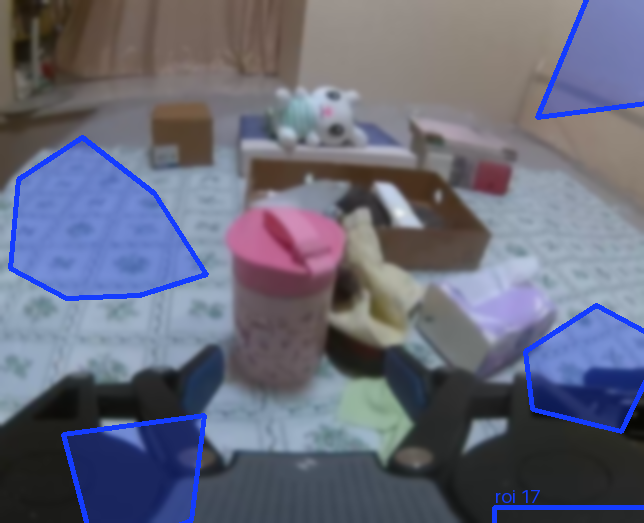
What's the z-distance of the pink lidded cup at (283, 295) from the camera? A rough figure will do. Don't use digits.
twenty-six centimetres
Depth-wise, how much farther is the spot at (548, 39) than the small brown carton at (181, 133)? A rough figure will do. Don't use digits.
eighty-one centimetres
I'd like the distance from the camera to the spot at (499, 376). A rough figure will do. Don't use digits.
thirty-five centimetres
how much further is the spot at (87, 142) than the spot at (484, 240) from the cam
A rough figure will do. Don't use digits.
twenty-seven centimetres
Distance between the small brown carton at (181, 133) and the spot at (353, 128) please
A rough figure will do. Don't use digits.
thirty-four centimetres
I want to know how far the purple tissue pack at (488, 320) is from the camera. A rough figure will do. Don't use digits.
thirty-two centimetres
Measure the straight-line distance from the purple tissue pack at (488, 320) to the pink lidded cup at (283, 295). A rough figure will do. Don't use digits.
twenty centimetres
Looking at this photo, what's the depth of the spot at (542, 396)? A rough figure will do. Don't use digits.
eight centimetres
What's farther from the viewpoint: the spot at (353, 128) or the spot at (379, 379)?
the spot at (353, 128)
